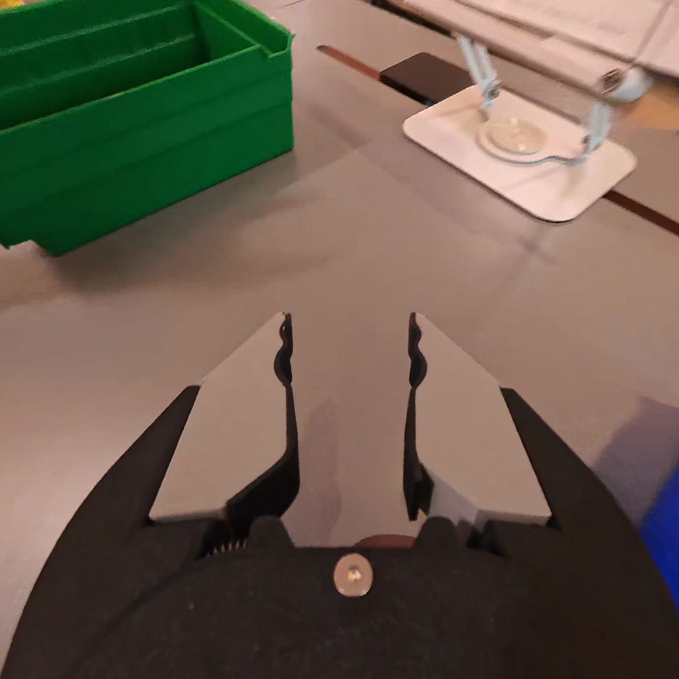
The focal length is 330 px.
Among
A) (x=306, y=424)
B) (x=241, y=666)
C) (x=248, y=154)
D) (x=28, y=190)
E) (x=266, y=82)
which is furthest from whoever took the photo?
(x=248, y=154)

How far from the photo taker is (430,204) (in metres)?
0.337

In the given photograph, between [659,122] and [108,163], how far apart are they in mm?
400

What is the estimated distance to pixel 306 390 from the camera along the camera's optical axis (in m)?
0.242

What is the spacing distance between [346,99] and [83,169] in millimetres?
322

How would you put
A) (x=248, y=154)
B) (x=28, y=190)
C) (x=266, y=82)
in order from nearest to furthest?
1. (x=28, y=190)
2. (x=266, y=82)
3. (x=248, y=154)

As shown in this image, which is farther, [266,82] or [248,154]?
[248,154]

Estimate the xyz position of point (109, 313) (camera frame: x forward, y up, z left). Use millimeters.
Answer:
(282, 21, 189)

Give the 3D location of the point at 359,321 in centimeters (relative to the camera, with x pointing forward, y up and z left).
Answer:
(27.0, 1.4, -1.8)

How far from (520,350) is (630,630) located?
0.233 metres

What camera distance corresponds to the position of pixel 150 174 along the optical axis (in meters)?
0.309

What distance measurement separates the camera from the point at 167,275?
11.82 inches

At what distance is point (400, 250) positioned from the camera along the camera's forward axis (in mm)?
308

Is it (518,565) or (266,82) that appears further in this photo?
(266,82)

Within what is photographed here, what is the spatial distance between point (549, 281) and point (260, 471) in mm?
305

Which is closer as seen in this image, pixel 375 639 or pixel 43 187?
pixel 375 639

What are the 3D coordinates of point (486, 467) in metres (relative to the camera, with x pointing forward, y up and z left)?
(0.068, -0.027, -0.031)

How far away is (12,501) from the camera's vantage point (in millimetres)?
212

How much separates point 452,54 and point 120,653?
676mm

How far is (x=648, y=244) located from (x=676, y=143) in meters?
0.191

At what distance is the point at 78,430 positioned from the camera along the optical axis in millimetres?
233

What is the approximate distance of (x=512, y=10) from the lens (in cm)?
23.7

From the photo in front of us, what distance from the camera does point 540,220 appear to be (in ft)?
1.058
